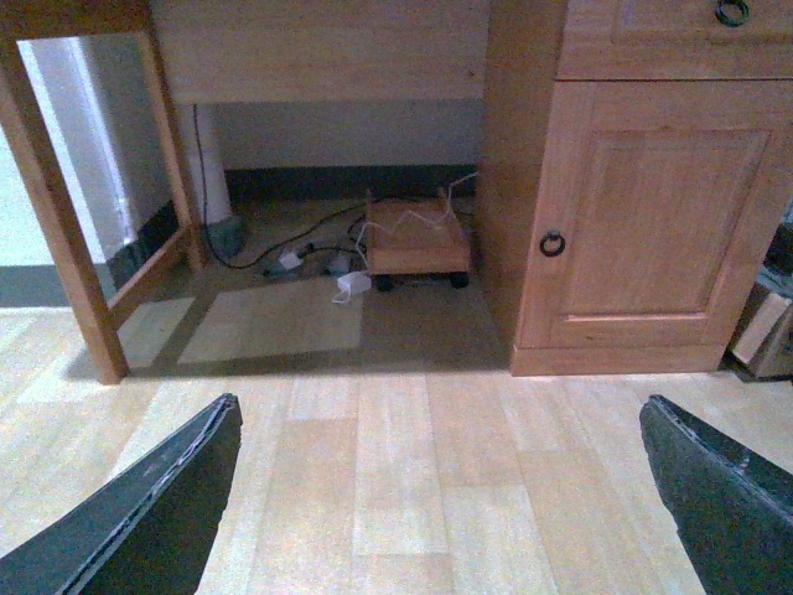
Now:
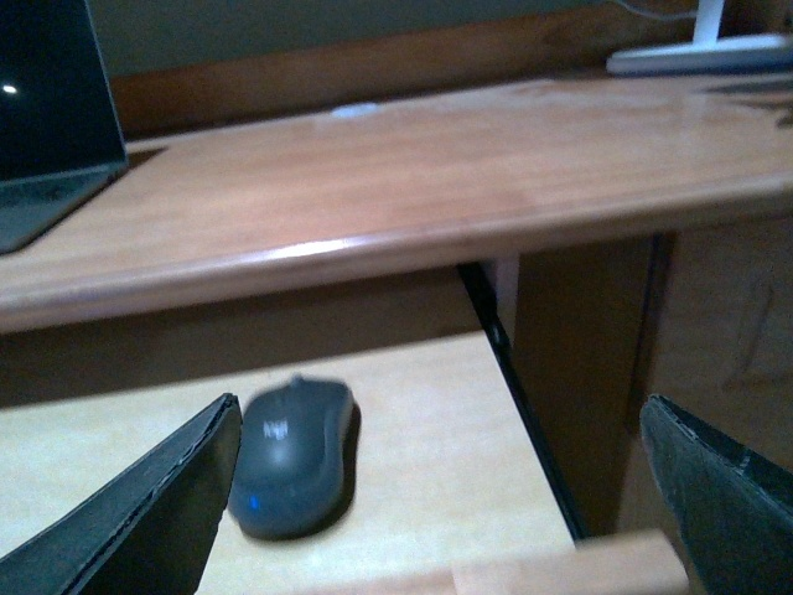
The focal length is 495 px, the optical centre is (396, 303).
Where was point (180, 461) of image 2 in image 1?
on the gripper
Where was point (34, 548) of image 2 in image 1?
on the gripper
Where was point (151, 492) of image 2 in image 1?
on the gripper
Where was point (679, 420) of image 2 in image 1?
on the gripper
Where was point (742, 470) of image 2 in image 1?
on the gripper
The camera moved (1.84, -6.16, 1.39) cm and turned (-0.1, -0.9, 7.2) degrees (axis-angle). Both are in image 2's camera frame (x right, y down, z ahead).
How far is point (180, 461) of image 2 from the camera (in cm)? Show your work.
In image 1: it moves with the camera, so can't triangulate
Estimated depth ≈ 7.8 cm
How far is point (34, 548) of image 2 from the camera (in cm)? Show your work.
In image 1: it moves with the camera, so can't triangulate
Estimated depth ≈ 6.2 cm
